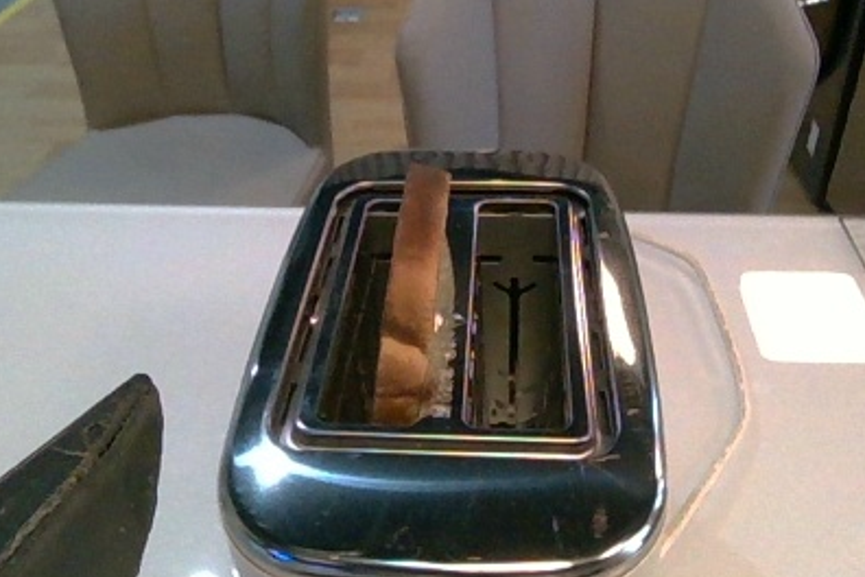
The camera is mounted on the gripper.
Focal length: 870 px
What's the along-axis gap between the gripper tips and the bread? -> Approximately 0.193 metres.
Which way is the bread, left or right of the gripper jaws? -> Left.
